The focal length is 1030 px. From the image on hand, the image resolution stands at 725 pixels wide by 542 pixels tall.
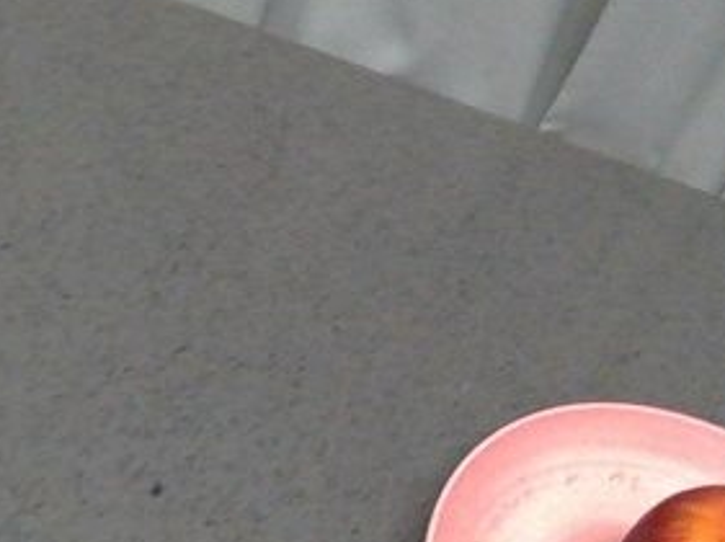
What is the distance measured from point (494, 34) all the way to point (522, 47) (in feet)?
0.07

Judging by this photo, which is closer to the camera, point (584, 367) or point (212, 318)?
point (212, 318)

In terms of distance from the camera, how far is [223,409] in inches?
17.52

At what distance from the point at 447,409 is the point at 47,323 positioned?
0.617 feet

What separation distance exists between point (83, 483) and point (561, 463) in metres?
0.20

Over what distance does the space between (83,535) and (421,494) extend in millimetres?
144

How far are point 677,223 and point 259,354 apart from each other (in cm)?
31.3

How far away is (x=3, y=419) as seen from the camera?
41.0 centimetres

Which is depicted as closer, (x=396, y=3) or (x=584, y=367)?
(x=584, y=367)

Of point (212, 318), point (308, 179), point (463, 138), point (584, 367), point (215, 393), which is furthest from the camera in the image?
point (463, 138)

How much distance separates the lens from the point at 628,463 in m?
0.47

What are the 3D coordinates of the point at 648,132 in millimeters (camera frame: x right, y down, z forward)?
(184, -88, 691)

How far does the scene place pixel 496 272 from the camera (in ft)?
1.88

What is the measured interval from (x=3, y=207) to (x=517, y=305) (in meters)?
0.27

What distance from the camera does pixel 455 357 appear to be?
512 mm

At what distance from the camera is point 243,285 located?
1.677 ft

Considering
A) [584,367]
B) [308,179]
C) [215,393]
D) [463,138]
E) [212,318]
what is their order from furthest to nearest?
[463,138] → [308,179] → [584,367] → [212,318] → [215,393]

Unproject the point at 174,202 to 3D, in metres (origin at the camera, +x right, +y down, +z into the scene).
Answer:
(-0.101, -0.036, 0.547)

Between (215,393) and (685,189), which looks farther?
(685,189)

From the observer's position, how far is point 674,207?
67.6 cm

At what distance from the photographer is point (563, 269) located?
59.2 centimetres

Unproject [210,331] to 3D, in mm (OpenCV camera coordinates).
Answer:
(-72, 29, 479)

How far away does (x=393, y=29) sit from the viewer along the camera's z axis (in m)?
0.69
